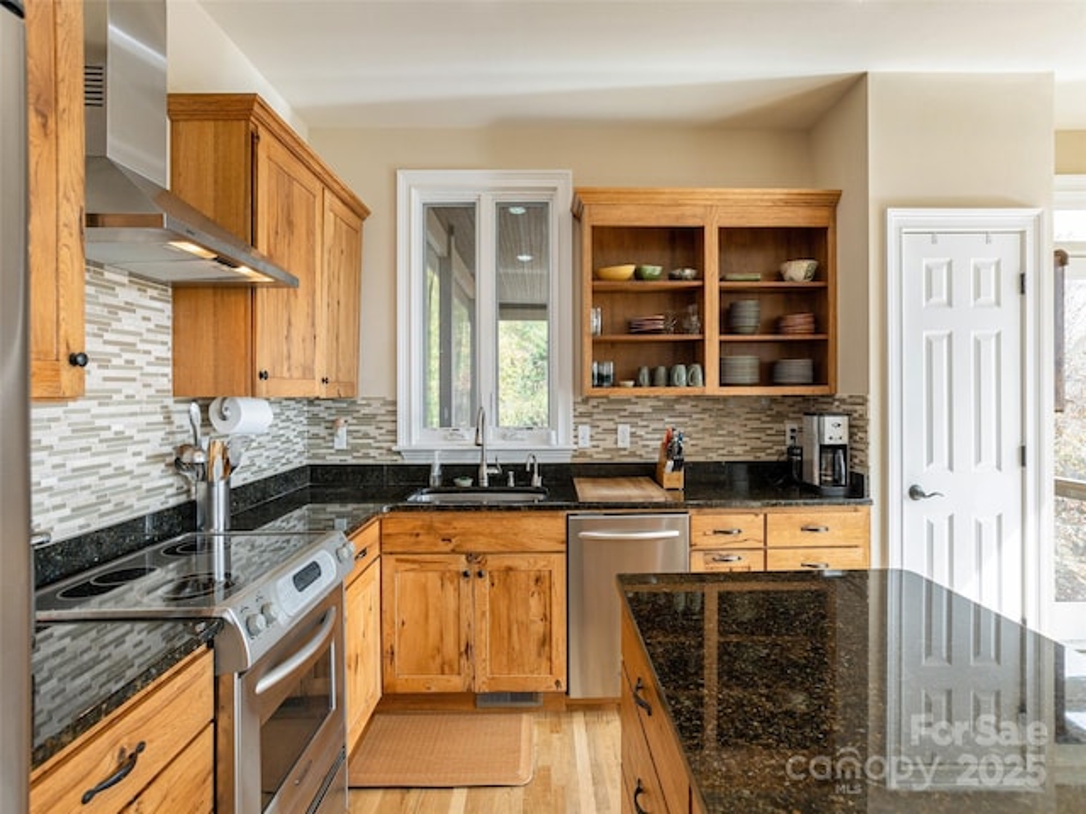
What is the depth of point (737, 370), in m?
3.172
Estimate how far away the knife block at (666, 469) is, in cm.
306.6
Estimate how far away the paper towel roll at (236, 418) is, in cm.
232.6
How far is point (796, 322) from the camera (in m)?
3.164
